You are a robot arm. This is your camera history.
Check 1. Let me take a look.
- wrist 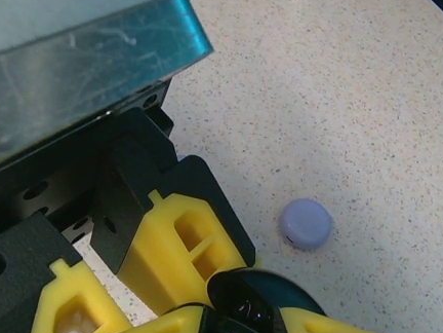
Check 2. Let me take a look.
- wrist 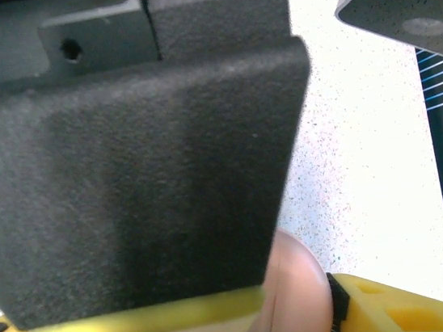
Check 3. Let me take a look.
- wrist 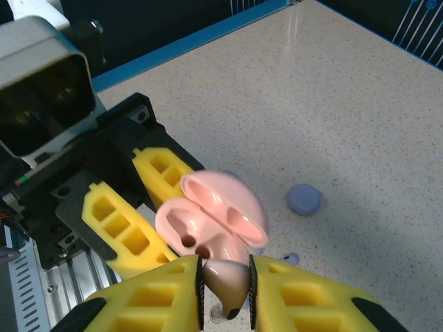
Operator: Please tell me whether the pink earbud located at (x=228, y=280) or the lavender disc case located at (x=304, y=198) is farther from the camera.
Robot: lavender disc case
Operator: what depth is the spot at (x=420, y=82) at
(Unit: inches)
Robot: 21.0
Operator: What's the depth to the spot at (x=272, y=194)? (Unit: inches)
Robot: 17.1
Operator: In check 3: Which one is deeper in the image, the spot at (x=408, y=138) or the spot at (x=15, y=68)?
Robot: spot at (x=408, y=138)
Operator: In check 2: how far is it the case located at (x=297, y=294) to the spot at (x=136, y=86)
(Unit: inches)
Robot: 2.4
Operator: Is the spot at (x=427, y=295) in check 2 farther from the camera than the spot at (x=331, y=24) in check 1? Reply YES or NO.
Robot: NO.
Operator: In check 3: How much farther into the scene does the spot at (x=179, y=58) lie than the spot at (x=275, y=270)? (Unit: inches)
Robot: 22.5
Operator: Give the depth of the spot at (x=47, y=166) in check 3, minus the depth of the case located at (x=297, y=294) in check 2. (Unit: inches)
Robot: 2.5
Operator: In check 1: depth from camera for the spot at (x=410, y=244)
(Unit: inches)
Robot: 15.6
